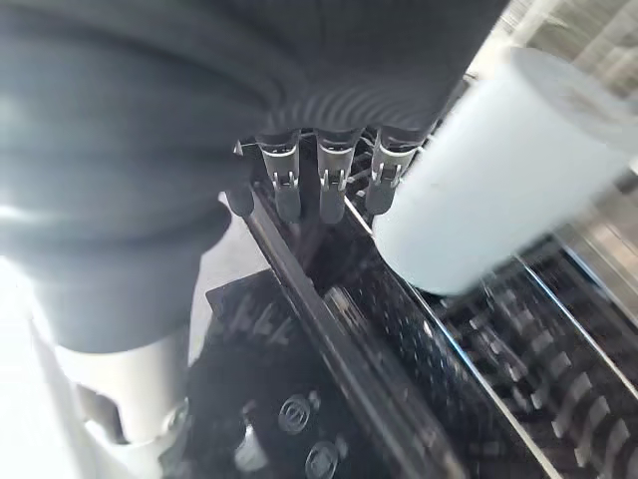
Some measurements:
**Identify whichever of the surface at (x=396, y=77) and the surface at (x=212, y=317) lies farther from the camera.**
the surface at (x=212, y=317)

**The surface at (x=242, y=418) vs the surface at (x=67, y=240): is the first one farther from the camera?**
yes

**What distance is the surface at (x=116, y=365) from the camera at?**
about 6.0 centimetres

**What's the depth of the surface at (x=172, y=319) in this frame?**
about 6.3 centimetres

